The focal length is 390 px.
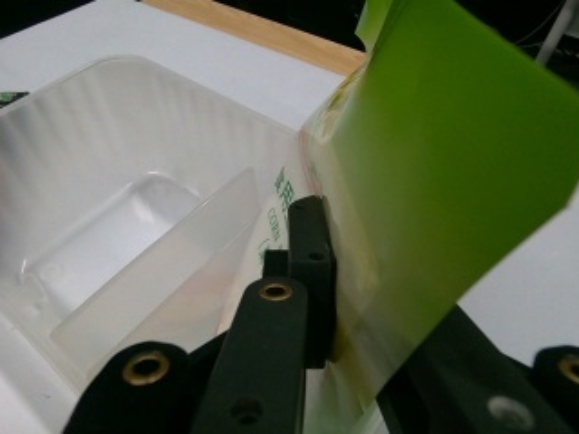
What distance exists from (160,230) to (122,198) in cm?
4.4

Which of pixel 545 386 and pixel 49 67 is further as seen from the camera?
pixel 49 67

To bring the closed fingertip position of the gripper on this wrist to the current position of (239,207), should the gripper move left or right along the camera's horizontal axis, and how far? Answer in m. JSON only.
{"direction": "left", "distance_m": 0.036}

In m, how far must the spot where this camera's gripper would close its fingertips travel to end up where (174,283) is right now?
0.106

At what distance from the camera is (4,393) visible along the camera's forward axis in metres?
0.203

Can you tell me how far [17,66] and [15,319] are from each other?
35.3cm

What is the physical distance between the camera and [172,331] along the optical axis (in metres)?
0.185

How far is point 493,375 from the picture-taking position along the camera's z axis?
5.5cm

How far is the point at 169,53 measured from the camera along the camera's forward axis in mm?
420

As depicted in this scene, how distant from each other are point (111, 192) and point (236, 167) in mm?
107

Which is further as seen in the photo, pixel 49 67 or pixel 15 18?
pixel 15 18

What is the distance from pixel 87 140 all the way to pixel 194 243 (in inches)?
4.47

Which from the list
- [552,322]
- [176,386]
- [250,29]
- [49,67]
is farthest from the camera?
[250,29]

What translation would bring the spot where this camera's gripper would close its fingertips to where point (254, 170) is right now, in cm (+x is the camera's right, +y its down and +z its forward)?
(-2.8, -3.2, 10.7)

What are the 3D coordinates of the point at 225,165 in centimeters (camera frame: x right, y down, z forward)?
(-3.9, -3.1, 24.0)

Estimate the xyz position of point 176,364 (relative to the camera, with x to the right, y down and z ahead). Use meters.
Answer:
(-0.017, 0.022, 0.058)

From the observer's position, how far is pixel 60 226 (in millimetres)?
260

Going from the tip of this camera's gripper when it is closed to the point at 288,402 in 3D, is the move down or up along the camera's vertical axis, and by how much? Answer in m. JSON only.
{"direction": "down", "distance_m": 0.018}

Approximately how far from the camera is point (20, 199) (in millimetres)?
232

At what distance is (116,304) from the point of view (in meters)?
0.174

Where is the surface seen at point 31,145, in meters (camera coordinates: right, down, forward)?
(-0.147, -0.041, 0.222)

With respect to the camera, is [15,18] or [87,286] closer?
[87,286]

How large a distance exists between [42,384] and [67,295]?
2.04 inches

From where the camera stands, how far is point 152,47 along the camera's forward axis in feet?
1.403

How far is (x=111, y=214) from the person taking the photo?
0.276m

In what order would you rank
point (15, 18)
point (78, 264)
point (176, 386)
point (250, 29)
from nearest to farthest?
point (176, 386)
point (78, 264)
point (250, 29)
point (15, 18)
